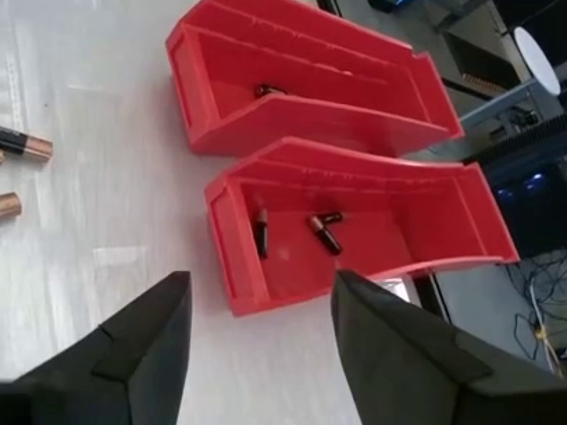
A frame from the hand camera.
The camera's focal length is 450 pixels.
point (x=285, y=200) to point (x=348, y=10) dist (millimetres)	2845
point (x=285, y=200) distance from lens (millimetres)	386
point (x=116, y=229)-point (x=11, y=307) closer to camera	point (x=11, y=307)
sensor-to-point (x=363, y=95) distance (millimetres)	542
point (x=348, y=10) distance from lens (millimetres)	2907
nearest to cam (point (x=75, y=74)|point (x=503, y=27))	point (x=75, y=74)
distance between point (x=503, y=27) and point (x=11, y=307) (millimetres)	4794
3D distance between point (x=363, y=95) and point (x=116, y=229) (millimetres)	354
